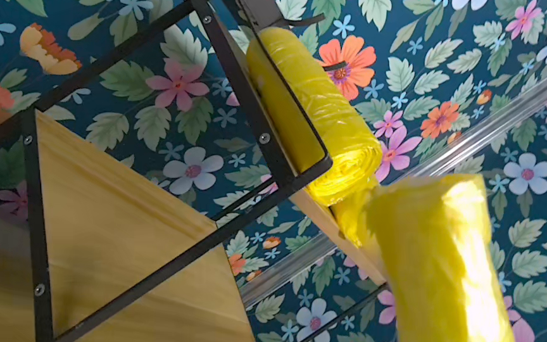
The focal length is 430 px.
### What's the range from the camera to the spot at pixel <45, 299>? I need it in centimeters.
30.0 centimeters

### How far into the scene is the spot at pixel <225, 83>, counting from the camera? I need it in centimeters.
58.6 centimeters

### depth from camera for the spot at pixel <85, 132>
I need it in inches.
22.3 inches

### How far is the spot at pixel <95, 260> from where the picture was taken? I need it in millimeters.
361 millimeters

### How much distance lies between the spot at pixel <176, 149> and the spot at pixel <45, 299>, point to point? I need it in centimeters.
35.1 centimeters

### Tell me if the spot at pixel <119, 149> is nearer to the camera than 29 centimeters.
no

